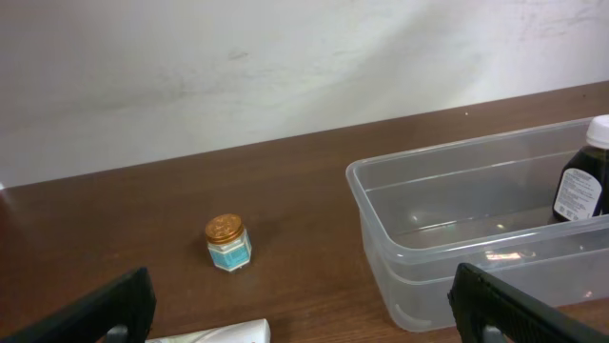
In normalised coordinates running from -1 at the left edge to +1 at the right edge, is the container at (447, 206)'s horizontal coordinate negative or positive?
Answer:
Positive.
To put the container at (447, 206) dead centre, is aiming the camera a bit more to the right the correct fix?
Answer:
Yes.
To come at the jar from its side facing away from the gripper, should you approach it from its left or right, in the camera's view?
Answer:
Left.
